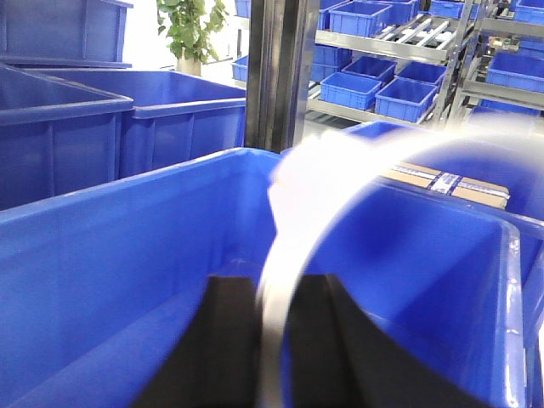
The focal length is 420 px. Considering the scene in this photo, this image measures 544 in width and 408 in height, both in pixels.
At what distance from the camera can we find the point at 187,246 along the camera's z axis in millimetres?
482

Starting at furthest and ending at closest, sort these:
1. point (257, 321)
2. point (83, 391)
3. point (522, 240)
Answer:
point (522, 240) > point (83, 391) > point (257, 321)

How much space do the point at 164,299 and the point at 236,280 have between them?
1.275 feet

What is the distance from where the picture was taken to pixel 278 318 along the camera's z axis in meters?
0.102

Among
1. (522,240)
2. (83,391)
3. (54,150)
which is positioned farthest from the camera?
(54,150)

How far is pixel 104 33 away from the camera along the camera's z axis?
1.087m

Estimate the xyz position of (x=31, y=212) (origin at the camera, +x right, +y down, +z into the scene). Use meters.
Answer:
(-0.173, 0.016, 0.303)

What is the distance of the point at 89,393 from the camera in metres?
0.352

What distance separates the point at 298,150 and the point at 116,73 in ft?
3.114

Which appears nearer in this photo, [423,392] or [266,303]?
[423,392]

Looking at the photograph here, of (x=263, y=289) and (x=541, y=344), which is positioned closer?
(x=263, y=289)

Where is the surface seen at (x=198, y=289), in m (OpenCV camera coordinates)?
(-0.089, 0.120, 0.508)

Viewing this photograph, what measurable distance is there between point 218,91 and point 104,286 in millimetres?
733

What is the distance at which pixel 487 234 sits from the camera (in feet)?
1.411

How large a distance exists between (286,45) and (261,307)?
758 mm

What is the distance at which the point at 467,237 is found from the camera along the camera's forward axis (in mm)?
442

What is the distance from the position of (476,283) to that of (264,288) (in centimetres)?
40.4

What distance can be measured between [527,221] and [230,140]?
0.601m

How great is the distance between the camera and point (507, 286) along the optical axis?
0.306 metres

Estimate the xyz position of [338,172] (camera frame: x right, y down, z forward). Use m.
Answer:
(0.020, -0.006, 0.126)

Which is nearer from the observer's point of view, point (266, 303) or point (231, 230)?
point (266, 303)

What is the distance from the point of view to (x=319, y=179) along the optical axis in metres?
0.127

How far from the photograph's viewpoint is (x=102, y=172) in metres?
0.634
